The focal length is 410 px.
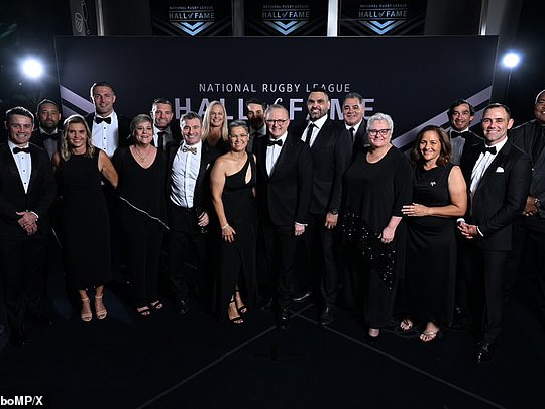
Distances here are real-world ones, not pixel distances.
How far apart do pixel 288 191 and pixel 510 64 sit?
377 centimetres

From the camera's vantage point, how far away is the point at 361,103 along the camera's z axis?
3.36m

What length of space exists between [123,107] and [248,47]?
1585 millimetres

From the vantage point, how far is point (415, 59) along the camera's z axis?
436 centimetres

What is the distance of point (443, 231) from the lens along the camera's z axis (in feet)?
8.99

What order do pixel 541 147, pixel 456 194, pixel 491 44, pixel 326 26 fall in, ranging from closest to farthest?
1. pixel 456 194
2. pixel 541 147
3. pixel 491 44
4. pixel 326 26

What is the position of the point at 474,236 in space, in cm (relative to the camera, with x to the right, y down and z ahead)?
(132, 21, 266)

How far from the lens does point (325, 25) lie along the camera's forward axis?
264 inches

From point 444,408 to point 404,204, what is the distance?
1223 millimetres

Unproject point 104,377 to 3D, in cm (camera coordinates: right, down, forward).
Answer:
(-107, 110, 263)

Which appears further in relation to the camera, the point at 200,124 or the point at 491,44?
the point at 491,44

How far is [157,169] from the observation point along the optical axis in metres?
3.15

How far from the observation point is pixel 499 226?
8.34 ft

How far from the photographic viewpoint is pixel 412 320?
3209 millimetres

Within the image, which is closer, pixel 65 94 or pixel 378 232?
pixel 378 232

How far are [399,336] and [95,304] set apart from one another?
2.44 metres

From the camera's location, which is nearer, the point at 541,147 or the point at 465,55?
the point at 541,147

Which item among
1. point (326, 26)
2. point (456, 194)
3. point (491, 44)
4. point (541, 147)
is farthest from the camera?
point (326, 26)

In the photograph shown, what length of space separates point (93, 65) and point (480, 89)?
4282mm

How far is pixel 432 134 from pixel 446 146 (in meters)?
0.13

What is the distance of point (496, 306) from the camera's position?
2.71 m

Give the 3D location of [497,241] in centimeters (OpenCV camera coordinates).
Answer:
(144, 24, 261)

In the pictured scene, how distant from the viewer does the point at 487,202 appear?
258cm
